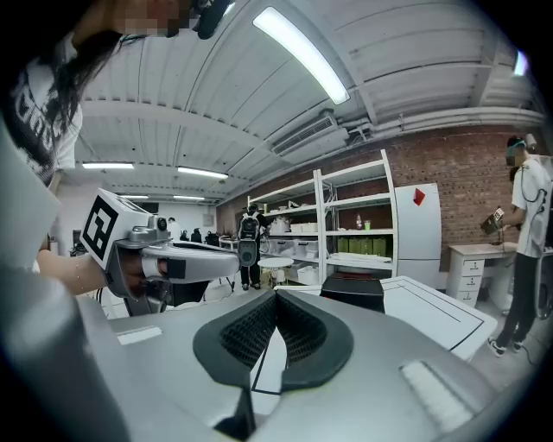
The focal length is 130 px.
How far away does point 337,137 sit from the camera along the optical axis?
6.207ft

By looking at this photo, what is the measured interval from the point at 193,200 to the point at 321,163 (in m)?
5.600

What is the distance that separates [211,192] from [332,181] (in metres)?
5.190

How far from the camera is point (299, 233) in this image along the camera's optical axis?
7.458ft

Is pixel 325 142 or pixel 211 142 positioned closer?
pixel 325 142

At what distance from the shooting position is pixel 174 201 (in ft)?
16.808

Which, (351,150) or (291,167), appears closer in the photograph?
(351,150)

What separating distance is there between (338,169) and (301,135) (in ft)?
3.275

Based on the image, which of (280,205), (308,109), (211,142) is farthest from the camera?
(280,205)

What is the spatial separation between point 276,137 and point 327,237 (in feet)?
7.327

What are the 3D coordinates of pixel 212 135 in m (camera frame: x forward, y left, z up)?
(2.098, 1.206, 1.751)

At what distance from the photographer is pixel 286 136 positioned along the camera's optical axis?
2.275m

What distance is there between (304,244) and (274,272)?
78.2 cm

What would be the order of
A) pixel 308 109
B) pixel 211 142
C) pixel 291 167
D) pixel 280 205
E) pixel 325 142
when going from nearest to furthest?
1. pixel 308 109
2. pixel 325 142
3. pixel 211 142
4. pixel 291 167
5. pixel 280 205

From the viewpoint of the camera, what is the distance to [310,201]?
2846 mm

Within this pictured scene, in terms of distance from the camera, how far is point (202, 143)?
7.515 feet

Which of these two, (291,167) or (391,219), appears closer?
(391,219)

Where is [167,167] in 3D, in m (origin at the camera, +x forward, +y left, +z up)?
(2.835, 2.993, 1.617)

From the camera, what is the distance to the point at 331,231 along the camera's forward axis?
74.35 inches

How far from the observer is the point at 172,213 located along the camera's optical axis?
16.664 ft

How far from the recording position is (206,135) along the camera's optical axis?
6.799ft

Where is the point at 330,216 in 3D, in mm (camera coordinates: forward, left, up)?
(2444, -1084, 175)

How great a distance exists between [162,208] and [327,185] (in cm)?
663.1
